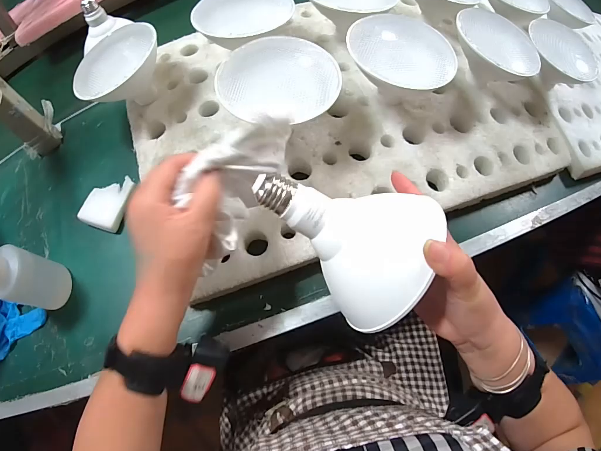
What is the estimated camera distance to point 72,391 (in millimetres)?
336

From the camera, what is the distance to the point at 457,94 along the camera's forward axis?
417mm

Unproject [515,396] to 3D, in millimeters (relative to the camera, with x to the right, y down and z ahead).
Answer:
(194, 143, 248)

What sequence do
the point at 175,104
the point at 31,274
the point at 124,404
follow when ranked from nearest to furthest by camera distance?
the point at 124,404, the point at 31,274, the point at 175,104

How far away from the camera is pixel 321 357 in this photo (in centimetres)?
53.0

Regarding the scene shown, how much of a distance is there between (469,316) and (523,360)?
81 mm

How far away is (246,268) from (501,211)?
1.054 feet

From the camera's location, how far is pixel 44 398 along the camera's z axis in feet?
1.089

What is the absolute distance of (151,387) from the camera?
246mm

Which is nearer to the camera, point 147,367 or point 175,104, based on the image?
point 147,367

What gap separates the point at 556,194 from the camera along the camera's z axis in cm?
41.3

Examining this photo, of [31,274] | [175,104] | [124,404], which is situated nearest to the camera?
[124,404]

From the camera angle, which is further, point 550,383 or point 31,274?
point 31,274

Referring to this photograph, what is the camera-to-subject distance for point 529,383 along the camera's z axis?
0.807 ft

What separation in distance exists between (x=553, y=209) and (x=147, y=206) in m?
0.484

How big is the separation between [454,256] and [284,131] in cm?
16.7

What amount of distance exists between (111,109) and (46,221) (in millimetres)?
189

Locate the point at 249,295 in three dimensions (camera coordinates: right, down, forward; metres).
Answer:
(-0.054, 0.074, 0.375)

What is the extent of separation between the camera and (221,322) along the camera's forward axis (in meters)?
0.370

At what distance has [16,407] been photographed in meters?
0.322

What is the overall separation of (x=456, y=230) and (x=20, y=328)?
1.883 feet

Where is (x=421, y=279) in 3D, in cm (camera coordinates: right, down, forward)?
(7.9, 3.3, 22.1)

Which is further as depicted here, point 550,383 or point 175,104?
point 175,104
